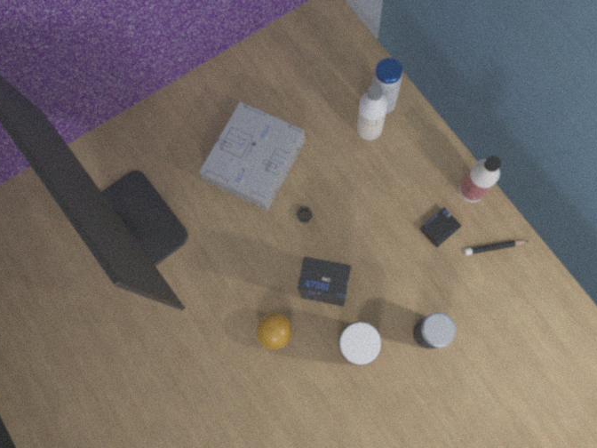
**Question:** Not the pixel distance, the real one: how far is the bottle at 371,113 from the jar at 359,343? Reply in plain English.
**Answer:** Estimated: 18.8 in.

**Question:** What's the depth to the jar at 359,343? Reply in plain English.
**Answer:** It's 38.9 in away.

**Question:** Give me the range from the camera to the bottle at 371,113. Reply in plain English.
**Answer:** About 43.6 in.

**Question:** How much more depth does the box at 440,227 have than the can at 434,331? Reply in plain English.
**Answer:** Around 6.1 in deeper.

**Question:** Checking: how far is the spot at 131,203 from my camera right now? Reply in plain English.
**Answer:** 47.8 in from the camera.

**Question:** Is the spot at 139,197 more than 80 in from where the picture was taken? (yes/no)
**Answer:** No

